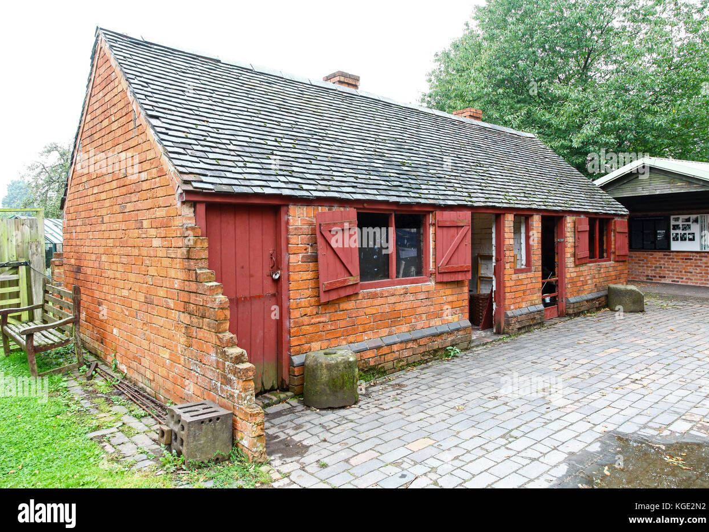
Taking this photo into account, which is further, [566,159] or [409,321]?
[566,159]

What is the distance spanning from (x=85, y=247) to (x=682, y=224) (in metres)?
17.7

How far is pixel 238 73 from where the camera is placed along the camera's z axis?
8.47 meters

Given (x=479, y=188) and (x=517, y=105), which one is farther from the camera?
(x=517, y=105)

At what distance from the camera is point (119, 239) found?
6608 mm

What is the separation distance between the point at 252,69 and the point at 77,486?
766 cm

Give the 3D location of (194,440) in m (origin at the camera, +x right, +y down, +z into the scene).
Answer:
(-1.43, 1.56, 4.09)

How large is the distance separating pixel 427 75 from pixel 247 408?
86.3 feet

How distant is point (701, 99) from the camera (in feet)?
58.6

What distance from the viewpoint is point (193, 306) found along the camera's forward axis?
488cm

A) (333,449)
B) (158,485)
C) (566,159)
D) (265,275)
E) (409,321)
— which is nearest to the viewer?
(158,485)

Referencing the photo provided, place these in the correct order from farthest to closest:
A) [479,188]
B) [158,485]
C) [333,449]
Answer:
[479,188] > [333,449] > [158,485]

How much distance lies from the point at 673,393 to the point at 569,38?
64.2ft

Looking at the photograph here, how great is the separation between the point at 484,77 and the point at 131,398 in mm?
20031

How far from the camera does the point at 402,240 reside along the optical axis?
7662mm

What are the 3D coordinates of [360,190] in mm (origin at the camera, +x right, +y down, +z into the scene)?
(92, -1142, 6825)

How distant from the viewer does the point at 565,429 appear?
189 inches

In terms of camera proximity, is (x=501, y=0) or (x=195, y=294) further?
(x=501, y=0)

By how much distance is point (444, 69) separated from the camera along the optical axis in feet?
85.8

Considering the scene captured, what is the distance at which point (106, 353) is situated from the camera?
7221mm

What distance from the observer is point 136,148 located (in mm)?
6002

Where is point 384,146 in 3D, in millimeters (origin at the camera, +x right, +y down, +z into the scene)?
(582, -2301, 8721)
